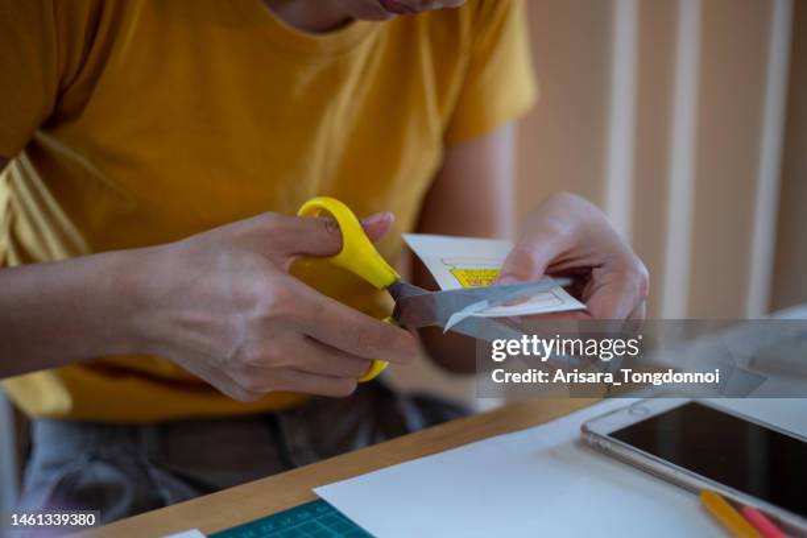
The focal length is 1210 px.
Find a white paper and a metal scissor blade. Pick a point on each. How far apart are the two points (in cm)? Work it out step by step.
White paper: at (480, 273), depth ≈ 68.4 cm
Metal scissor blade: at (460, 301), depth ≈ 63.5 cm
Gap in the image plane ≈ 2.0 cm
Depth gap = 68.4 − 63.5 = 4.9 cm
Distance = √(gap in the image plane² + depth gap²) = √(2.0² + 4.9²) = 5.3 cm
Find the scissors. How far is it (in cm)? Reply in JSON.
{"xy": [418, 297], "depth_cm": 65.3}
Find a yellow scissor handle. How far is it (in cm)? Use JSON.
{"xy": [355, 256], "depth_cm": 66.5}
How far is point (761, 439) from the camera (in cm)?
66.6
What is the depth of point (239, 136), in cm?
80.8
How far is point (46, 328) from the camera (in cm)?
69.6
